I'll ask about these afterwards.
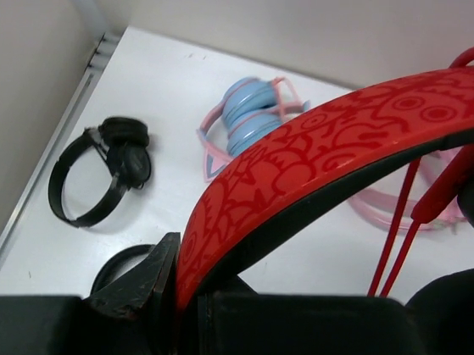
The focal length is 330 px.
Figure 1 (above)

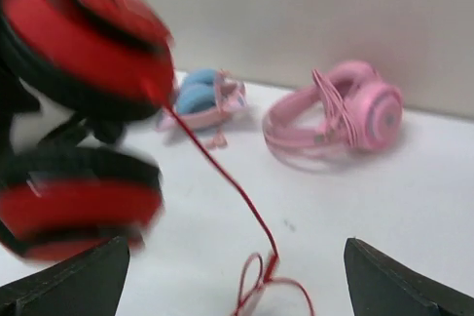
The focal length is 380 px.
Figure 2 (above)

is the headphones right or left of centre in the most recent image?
right

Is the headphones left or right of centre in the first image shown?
left

